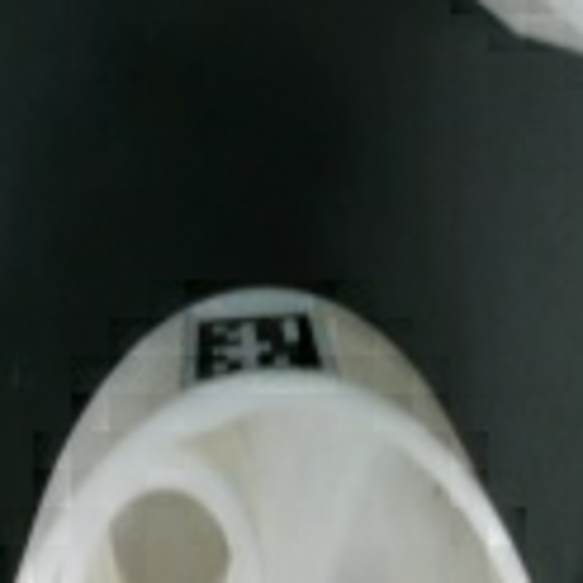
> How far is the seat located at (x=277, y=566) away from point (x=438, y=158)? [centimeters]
5.3 cm
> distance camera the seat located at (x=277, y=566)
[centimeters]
14.1 cm
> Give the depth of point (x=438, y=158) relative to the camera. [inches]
5.6 in
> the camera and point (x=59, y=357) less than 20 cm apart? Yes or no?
yes
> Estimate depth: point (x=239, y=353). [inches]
4.8 in
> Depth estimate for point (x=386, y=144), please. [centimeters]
14.1 cm
